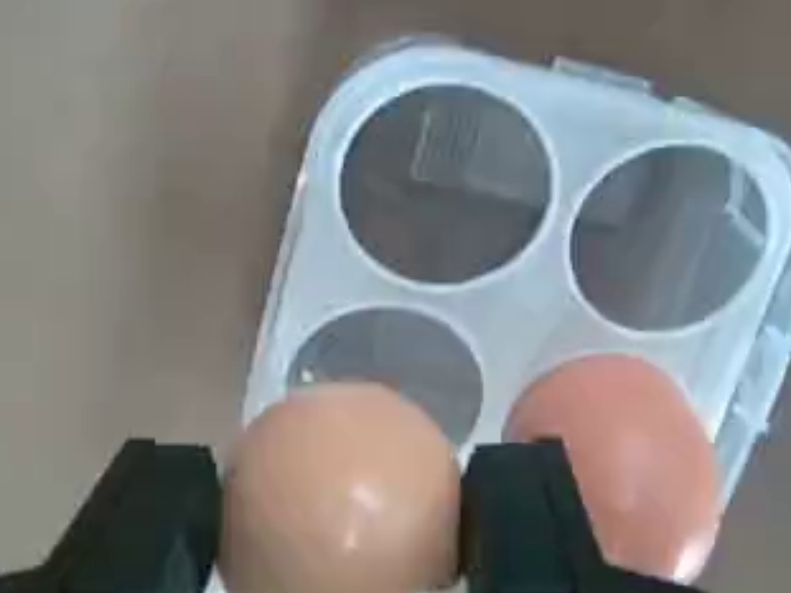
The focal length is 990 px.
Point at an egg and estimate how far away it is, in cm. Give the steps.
Location: (639, 449)
Edge pixels: (557, 370), (708, 552)
Apparent size = √((708 − 557)² + (552 − 370)²) = 236 px
Physical size ≈ 4.3 cm
Distance from the camera = focal length × physical size / apparent size = 990 × 4.3 / 236 = 18.0 cm
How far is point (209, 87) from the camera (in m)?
0.208
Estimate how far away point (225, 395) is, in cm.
22.6
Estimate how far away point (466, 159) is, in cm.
21.5
